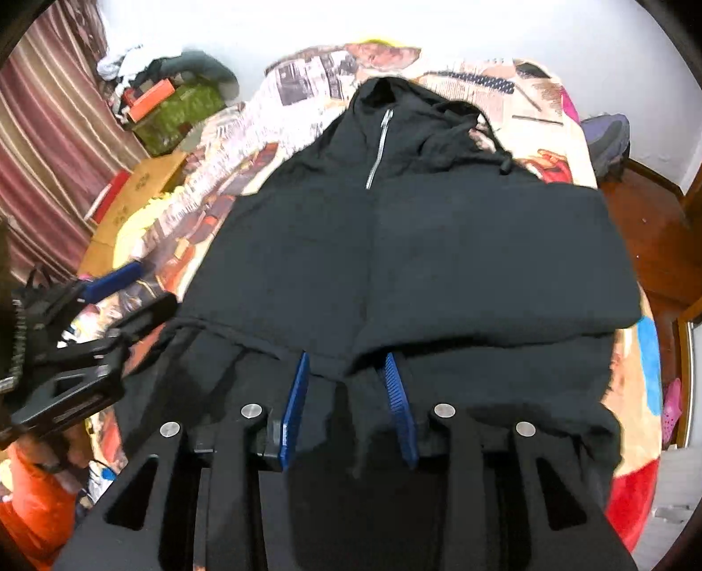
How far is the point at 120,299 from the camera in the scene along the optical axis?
37.1 centimetres

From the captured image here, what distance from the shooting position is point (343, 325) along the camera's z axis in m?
0.202

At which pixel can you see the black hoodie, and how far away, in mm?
[335, 247], 255 mm

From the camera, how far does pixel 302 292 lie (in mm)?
235

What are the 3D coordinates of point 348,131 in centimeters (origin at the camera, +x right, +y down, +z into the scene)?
(-0.2, -19.2, 30.5)

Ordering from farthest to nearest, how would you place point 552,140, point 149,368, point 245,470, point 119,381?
point 552,140 > point 149,368 > point 119,381 > point 245,470

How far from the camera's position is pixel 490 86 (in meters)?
0.410

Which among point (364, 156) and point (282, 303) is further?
point (364, 156)

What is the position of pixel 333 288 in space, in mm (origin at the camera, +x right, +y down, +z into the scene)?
(-15, 2, 228)

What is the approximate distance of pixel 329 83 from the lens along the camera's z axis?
1.531 ft

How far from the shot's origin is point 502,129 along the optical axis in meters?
0.404

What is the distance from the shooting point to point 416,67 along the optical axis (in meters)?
0.464

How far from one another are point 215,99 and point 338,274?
1734 millimetres

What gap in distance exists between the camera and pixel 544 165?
0.350 metres

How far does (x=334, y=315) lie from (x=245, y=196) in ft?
0.974

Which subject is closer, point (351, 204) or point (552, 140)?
point (351, 204)

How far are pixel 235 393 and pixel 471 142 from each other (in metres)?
0.326

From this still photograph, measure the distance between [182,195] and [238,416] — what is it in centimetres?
57.7
